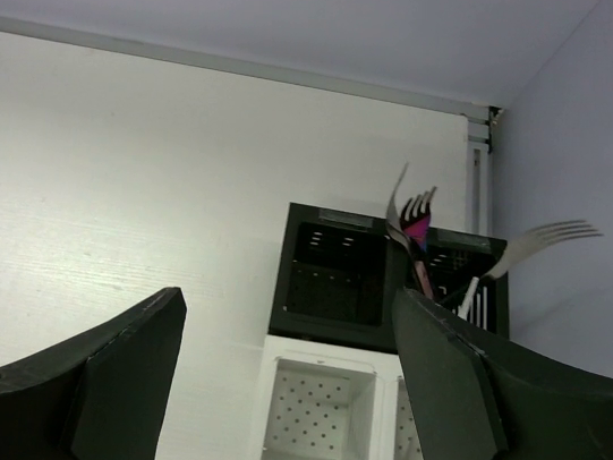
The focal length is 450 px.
Along the viewing direction, how far away is the spot at [434, 322]? I need it in cm. A rough figure will do. Leave out the unit.
Answer: 11
Under 2.9cm from the camera, the spot at [513, 435]?
Answer: No
Please identify which of the spot at [612, 363] and the spot at [257, 229] is nearest the camera.
Answer: spot at [612, 363]
